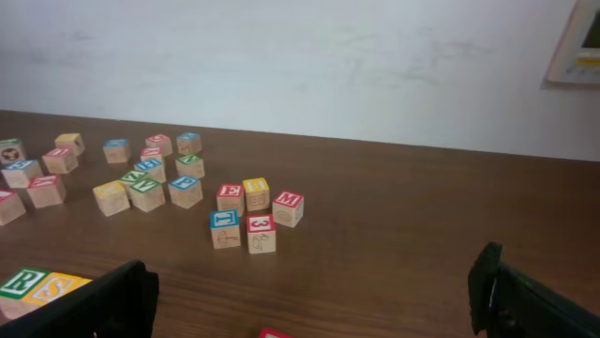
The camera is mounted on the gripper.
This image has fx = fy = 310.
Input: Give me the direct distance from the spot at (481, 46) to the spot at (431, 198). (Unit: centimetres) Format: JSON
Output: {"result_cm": 28.8}
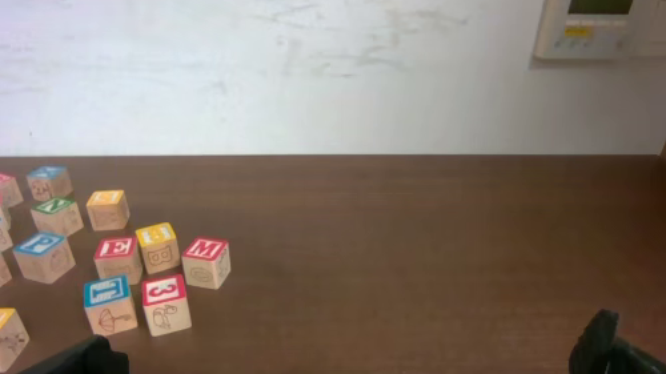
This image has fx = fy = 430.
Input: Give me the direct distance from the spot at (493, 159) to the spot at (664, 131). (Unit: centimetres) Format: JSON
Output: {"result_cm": 27.9}
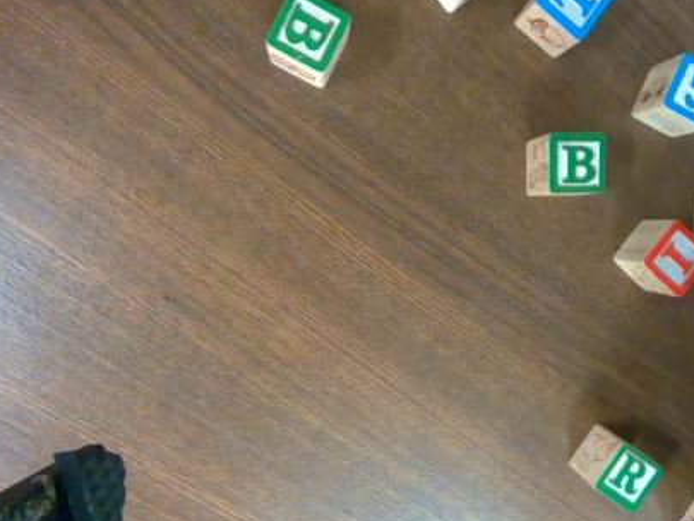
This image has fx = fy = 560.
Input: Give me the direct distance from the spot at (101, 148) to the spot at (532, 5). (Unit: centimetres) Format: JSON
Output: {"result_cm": 22.5}
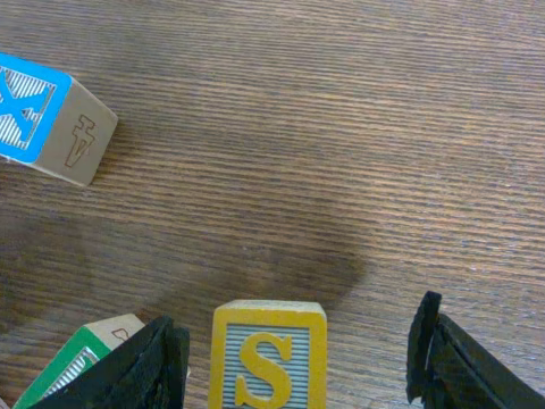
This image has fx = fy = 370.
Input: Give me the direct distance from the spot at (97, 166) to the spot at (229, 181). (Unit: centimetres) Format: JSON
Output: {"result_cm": 5.3}
